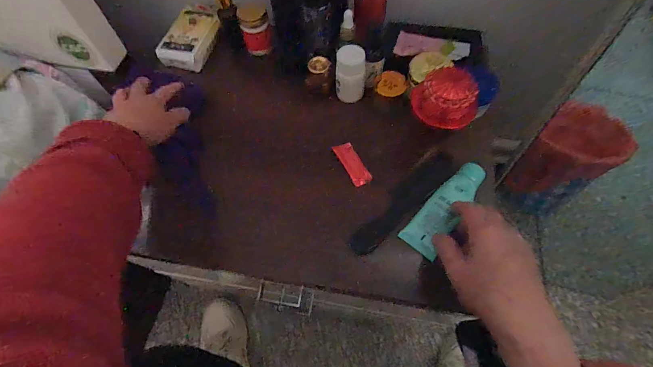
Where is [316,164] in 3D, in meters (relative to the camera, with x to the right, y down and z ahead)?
(-0.015, -0.028, 0.477)

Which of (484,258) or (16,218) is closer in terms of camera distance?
(16,218)

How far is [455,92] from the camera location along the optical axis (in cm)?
33.8

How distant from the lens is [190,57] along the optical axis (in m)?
0.465

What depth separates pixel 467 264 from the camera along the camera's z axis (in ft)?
0.894

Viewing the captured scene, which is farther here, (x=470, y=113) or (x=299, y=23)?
(x=299, y=23)

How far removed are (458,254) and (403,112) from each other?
20.3 centimetres

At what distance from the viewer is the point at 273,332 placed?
2.414ft

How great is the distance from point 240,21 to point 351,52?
0.182m

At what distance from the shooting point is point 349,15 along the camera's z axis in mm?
388

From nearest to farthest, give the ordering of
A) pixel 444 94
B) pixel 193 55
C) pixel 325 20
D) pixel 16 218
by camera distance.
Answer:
pixel 16 218, pixel 444 94, pixel 325 20, pixel 193 55

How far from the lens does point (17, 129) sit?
42.1 cm

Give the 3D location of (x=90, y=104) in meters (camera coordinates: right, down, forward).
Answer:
(-0.363, -0.122, 0.495)

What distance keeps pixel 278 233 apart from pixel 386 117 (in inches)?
9.21

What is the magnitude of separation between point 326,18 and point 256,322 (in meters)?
0.647

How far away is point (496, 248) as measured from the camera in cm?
26.8

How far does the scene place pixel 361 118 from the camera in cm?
44.3

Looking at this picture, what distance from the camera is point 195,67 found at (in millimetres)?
468

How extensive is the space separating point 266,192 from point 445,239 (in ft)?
0.911

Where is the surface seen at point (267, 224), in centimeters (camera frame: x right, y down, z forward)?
(-9.0, 6.2, 49.1)

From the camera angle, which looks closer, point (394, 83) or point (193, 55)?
point (394, 83)

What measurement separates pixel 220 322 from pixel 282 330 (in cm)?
14.3

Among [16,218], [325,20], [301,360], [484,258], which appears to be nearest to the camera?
[16,218]
